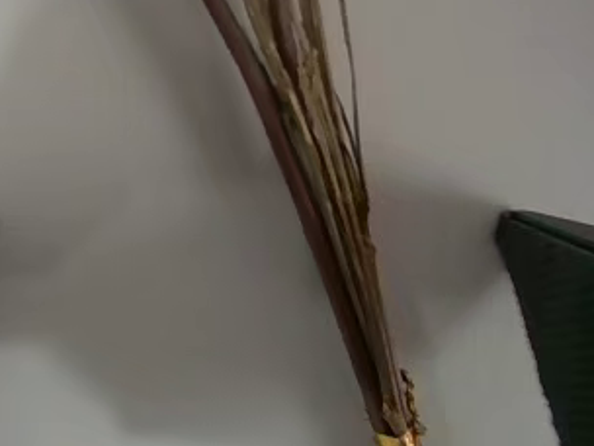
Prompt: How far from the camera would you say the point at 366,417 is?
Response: 4.4 inches

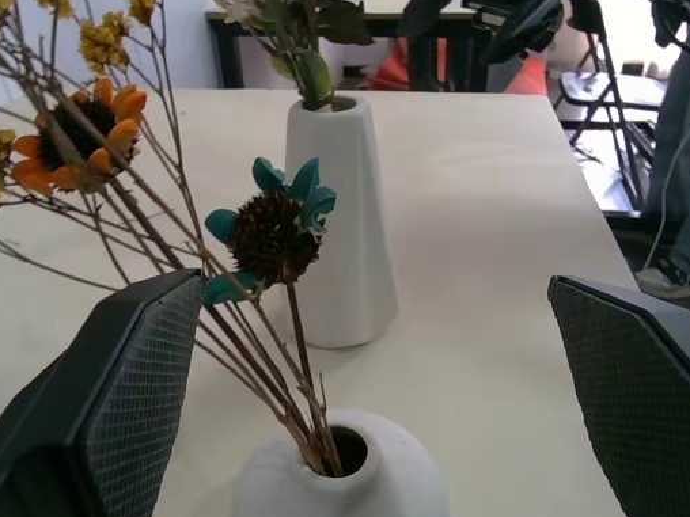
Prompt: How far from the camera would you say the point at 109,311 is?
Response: 3.0 inches

